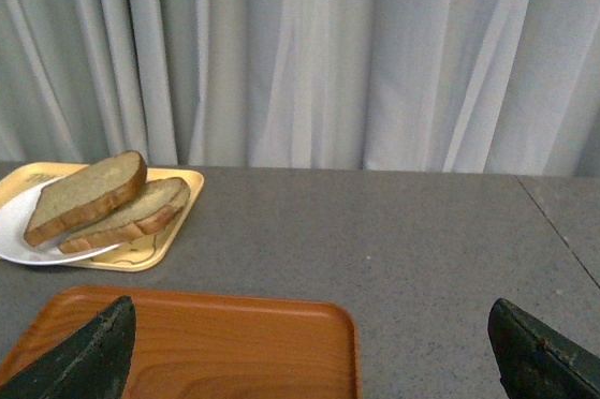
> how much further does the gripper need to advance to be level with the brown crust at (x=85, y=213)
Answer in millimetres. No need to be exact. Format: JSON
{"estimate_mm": 326}
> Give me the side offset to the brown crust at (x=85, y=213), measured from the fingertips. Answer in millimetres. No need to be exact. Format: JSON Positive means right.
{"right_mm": -219}
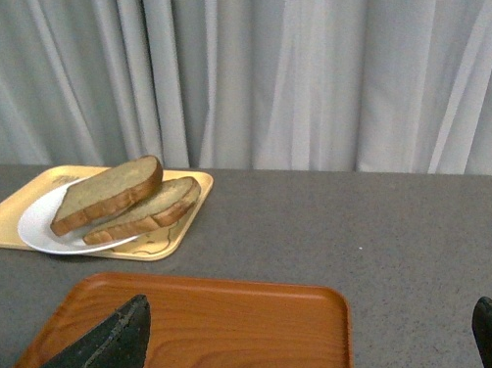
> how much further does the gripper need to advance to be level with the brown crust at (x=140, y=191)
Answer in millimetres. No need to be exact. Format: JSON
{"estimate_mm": 358}
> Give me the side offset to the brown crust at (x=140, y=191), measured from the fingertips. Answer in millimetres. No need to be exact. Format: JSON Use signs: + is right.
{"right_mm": -181}
